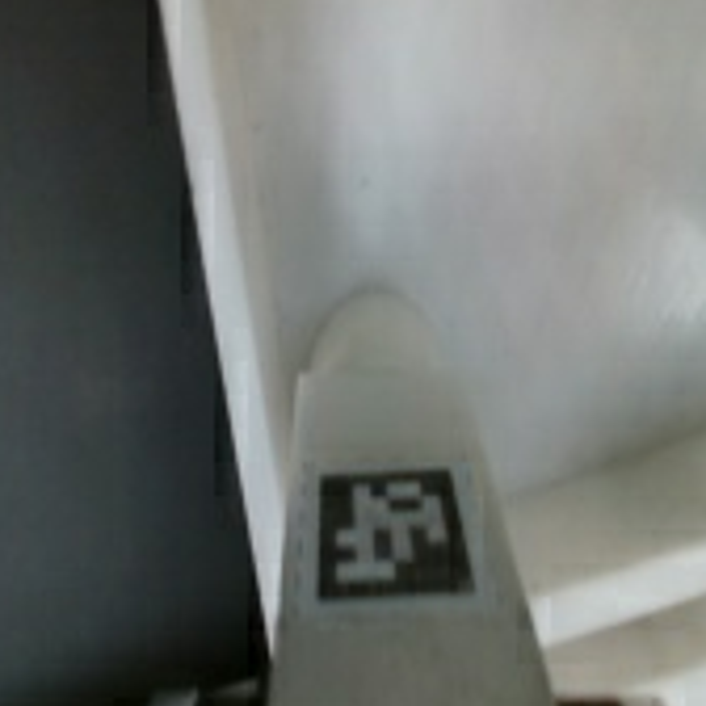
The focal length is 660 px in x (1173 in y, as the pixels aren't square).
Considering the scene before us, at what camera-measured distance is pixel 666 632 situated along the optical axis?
0.141m

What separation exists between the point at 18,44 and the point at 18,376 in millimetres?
40

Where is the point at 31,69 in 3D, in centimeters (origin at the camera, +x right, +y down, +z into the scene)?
(-6.5, -3.2, 13.5)

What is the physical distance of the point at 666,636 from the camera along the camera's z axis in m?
0.141

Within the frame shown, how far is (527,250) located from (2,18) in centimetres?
11.0

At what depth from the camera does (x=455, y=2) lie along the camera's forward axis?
0.132 m

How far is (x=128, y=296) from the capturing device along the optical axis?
0.144 metres

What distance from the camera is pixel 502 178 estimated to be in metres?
0.138

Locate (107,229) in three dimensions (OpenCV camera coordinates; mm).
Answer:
(-52, -15, 142)

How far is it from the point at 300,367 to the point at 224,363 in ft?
0.099

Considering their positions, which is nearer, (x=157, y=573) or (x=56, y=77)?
(x=56, y=77)

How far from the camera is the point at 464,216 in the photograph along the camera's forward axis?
0.140 m

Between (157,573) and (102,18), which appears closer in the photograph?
(102,18)

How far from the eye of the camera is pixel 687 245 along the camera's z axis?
142 millimetres

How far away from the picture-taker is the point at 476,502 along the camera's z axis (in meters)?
0.081

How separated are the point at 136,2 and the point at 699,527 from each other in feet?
0.410
